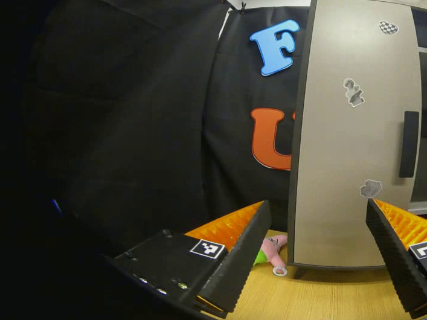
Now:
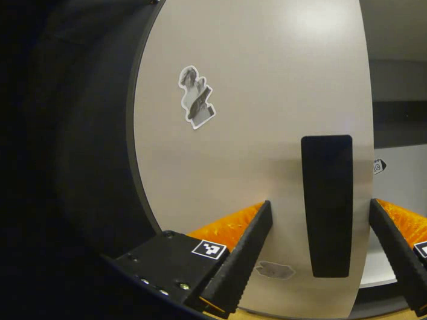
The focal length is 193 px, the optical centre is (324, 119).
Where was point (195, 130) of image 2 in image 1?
[353, 108]
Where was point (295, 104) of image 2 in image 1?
[397, 101]
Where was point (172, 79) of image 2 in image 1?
[337, 82]
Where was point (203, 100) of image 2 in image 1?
[358, 95]
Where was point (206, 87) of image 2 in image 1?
[360, 90]
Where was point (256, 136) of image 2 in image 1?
[382, 111]
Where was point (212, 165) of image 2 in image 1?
[359, 122]
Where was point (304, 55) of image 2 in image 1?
[400, 83]
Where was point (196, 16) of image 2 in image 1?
[346, 52]
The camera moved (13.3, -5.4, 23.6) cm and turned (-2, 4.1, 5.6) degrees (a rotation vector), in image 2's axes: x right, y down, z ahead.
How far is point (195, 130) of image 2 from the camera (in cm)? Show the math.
Match in image 1: (353, 108)
Lens distortion: too large to triangulate
Depth by eye ≈ 13.5 cm
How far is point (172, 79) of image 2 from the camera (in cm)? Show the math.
Match in image 1: (337, 82)
Lens distortion: too large to triangulate
Depth by eye ≈ 13.5 cm
